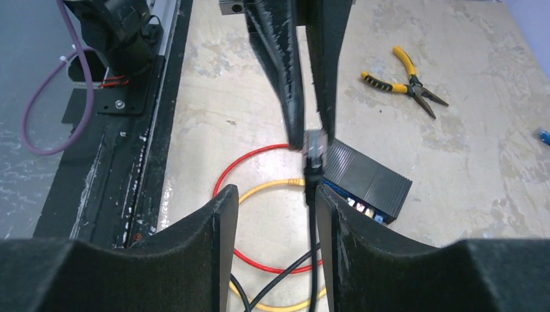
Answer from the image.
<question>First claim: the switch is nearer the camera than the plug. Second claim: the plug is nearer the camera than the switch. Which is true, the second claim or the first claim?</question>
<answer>the second claim</answer>
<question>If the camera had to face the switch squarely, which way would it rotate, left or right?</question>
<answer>right</answer>
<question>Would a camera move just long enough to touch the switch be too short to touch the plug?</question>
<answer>no</answer>
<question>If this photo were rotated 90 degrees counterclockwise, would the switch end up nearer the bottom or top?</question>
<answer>top</answer>
